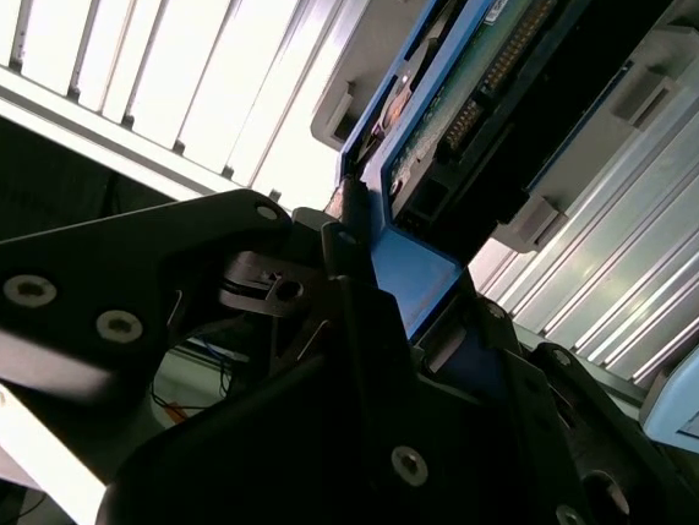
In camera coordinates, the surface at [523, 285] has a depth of 0.424 metres.
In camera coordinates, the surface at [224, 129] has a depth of 0.361 metres.
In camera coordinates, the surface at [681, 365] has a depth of 0.425 metres.
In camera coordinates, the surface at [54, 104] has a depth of 0.354 metres.
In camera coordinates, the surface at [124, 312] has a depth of 0.072 metres.
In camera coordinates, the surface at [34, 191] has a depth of 1.265 metres.
